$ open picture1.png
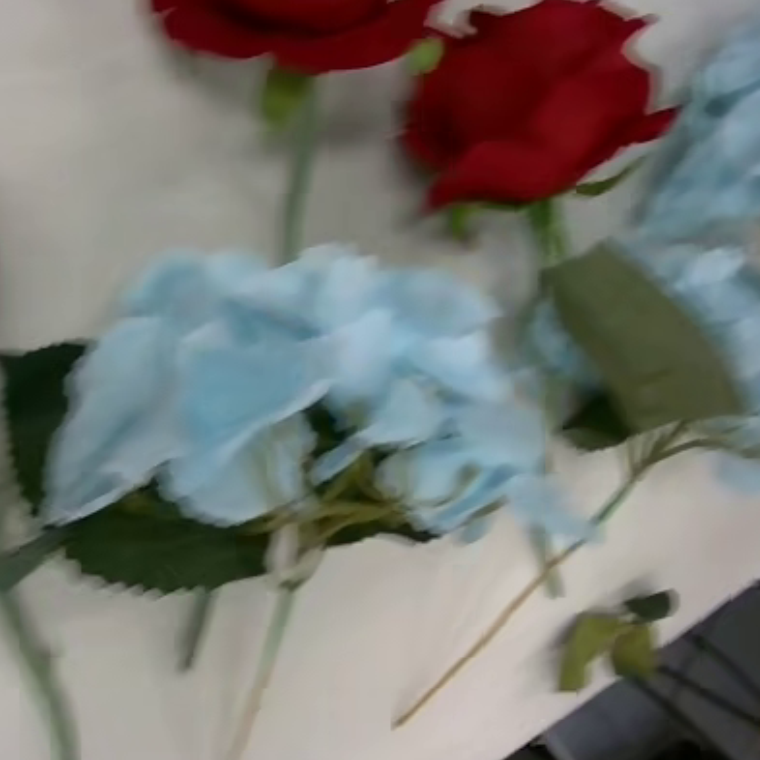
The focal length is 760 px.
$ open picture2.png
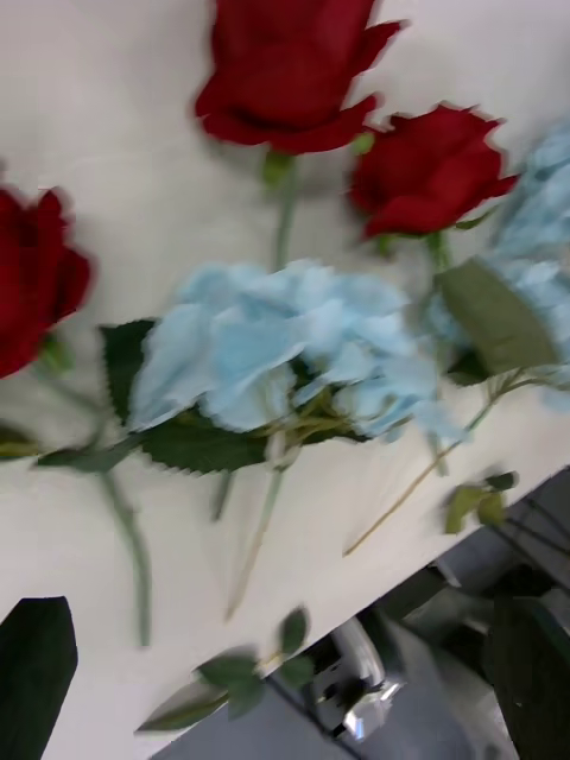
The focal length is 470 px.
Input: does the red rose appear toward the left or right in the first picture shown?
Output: right
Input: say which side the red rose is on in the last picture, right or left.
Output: right
